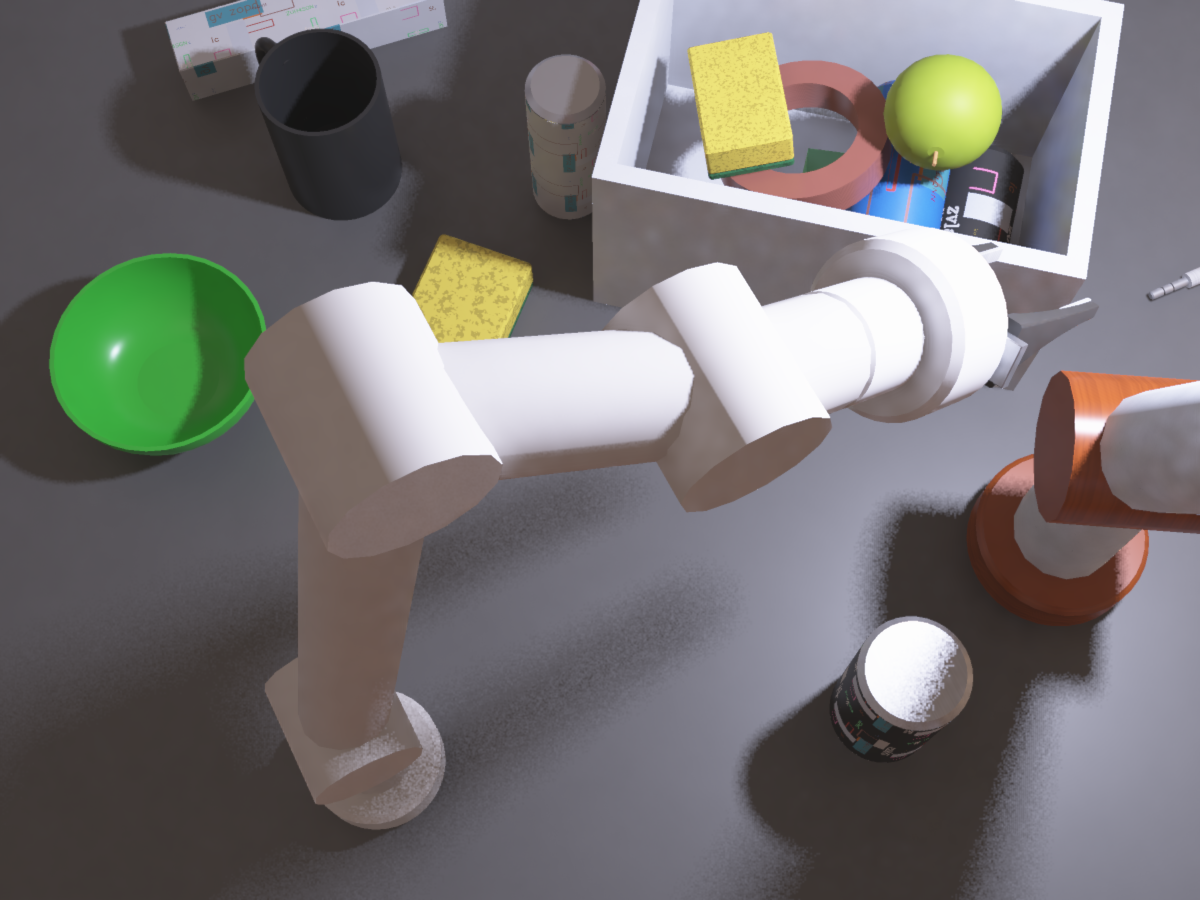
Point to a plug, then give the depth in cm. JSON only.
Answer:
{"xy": [1184, 281], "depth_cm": 107.7}

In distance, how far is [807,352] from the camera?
568 mm

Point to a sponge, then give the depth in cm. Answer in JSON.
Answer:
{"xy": [741, 106], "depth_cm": 96.9}

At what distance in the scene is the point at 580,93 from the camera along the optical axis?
98.6cm

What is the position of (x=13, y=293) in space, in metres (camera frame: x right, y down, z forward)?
(-0.419, -0.112, 1.085)

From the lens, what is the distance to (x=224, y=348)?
1064mm

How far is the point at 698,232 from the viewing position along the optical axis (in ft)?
3.134

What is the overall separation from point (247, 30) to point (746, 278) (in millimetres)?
423

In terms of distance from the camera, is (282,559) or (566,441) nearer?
(566,441)

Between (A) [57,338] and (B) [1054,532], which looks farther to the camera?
(A) [57,338]

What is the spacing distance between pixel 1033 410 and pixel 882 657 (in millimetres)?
273

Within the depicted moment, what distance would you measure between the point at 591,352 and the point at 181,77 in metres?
0.742

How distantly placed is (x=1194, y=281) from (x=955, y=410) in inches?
7.83

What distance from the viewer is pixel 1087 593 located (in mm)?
970

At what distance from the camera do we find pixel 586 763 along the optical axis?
3.174 feet

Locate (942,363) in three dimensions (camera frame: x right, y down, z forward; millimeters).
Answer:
(140, -35, 624)

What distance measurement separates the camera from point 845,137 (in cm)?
112.6

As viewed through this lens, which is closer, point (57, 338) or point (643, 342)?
point (643, 342)

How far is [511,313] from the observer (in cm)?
104.9
